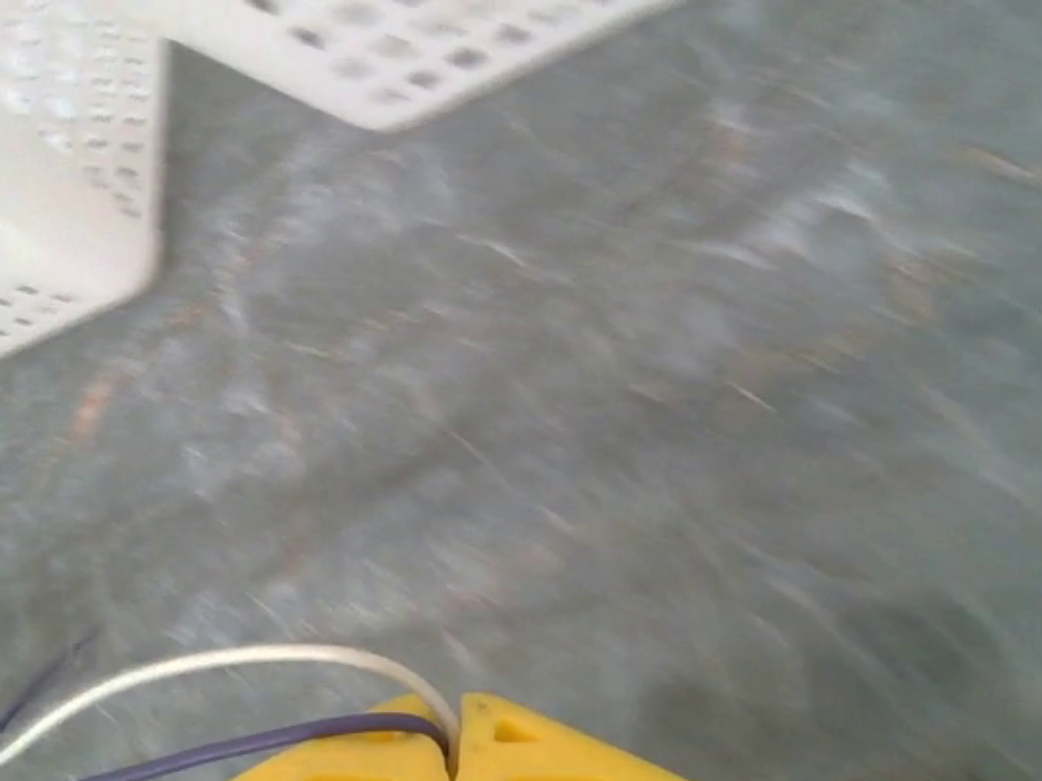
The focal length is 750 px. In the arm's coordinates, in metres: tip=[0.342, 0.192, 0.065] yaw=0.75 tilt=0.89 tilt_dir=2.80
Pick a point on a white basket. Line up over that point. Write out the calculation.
White basket: at (2, 157)
Where the gripper would land: (600, 719)
Error right in the image ~ -0.109 m
Error up in the image ~ 0.119 m
Image right, in the arm's axes = (cos(yaw), sin(yaw)) = (cos(0.75), sin(0.75)) = (0.732, 0.682)
Image up, in the arm's axes = (-sin(yaw), cos(yaw)) = (-0.682, 0.732)
Move = error right * image right + error up * image up = -0.109 * (0.732, 0.682) + 0.119 * (-0.682, 0.732) = (-0.161, 0.013) m
Target = tip + move = (0.342, 0.192) + (-0.161, 0.013) = (0.181, 0.205) m
Distance to move = sqrt((-0.161)**2 + 0.013**2) = 0.162 m
Already lined up (within 0.02 m)? 0.162 >= 0.02, so no
